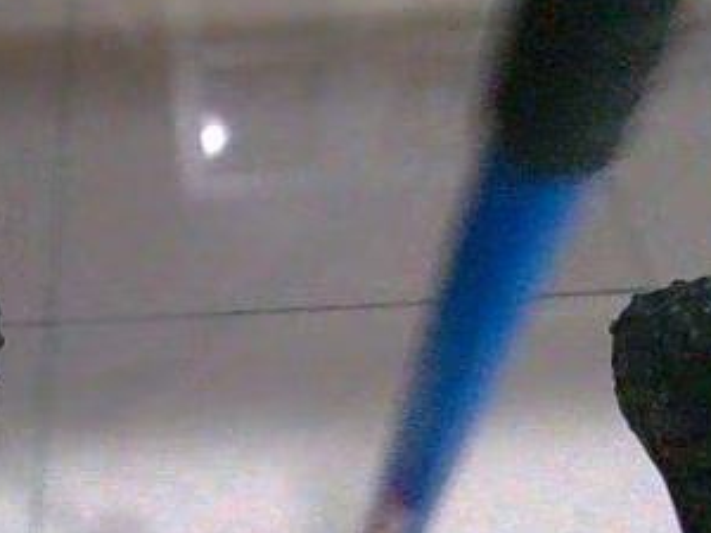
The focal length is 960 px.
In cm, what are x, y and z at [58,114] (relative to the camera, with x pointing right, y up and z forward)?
(-31.1, 15.8, 96.0)

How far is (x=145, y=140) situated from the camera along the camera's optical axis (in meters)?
0.950

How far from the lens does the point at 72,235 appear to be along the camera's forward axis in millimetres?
890

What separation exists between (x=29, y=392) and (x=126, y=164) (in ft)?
0.833

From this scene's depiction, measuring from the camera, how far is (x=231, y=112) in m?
0.974

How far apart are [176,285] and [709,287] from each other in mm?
796

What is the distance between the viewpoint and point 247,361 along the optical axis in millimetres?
837

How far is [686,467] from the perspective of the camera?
92 mm

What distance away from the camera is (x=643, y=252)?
35.07 inches

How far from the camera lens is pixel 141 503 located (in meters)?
0.762

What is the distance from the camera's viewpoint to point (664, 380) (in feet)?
0.313

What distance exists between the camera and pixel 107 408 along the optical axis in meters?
0.805

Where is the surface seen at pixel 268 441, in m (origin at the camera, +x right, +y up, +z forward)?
(-0.074, -0.146, 0.796)

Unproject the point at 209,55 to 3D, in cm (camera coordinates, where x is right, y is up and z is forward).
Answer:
(-15.9, 22.9, 101.1)
